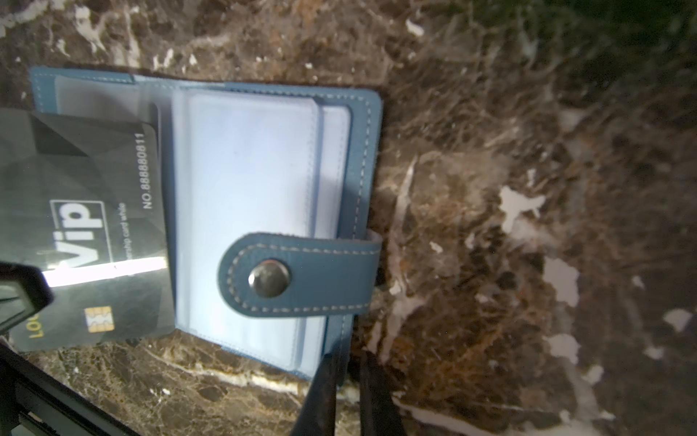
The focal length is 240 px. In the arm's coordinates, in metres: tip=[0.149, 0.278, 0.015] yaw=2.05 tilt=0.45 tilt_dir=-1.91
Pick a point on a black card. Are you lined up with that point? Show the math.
Black card: pixel (86, 226)
Spot straight below the gripper: (343, 366)
Gap right in the image ≈ -0.093 m
Gap up in the image ≈ 0.051 m
Image right, in the arm's axes = (cos(yaw), sin(yaw)) = (cos(2.05), sin(2.05)) = (-0.461, 0.887)
Image up, in the arm's axes = (-sin(yaw), cos(yaw)) = (-0.887, -0.461)
Move = gap right × image right + gap up × image up = -0.093 × (-0.461, 0.887) + 0.051 × (-0.887, -0.461) = (-0.002, -0.106) m
Goal = tip + move = (0.149, 0.278) + (-0.002, -0.106) = (0.147, 0.172) m
Distance to move = √((-0.002)² + (-0.106)²) = 0.106 m
Lined up (within 0.02 m)? 0.106 ≥ 0.02, so no
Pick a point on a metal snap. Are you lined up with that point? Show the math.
Metal snap: pixel (269, 278)
Spot straight below the gripper: (343, 366)
Gap right in the image ≈ -0.008 m
Gap up in the image ≈ 0.043 m
Image right, in the arm's axes = (cos(yaw), sin(yaw)) = (cos(2.05), sin(2.05)) = (-0.461, 0.887)
Image up, in the arm's axes = (-sin(yaw), cos(yaw)) = (-0.887, -0.461)
Move = gap right × image right + gap up × image up = -0.008 × (-0.461, 0.887) + 0.043 × (-0.887, -0.461) = (-0.034, -0.027) m
Goal = tip + move = (0.149, 0.278) + (-0.034, -0.027) = (0.115, 0.251) m
Distance to move = √((-0.034)² + (-0.027)²) = 0.043 m
Lined up (within 0.02 m)? 0.043 ≥ 0.02, so no
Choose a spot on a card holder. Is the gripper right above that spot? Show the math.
Card holder: pixel (367, 162)
Spot straight below the gripper: (343, 366)
Gap right in the image ≈ 0.010 m
Gap up in the image ≈ 0.071 m
Image right, in the arm's axes = (cos(yaw), sin(yaw)) = (cos(2.05), sin(2.05)) = (-0.461, 0.887)
Image up, in the arm's axes = (-sin(yaw), cos(yaw)) = (-0.887, -0.461)
Move = gap right × image right + gap up × image up = 0.010 × (-0.461, 0.887) + 0.071 × (-0.887, -0.461) = (-0.068, -0.024) m
Goal = tip + move = (0.149, 0.278) + (-0.068, -0.024) = (0.081, 0.254) m
Distance to move = √((-0.068)² + (-0.024)²) = 0.072 m
Lined up (within 0.02 m)? 0.072 ≥ 0.02, so no
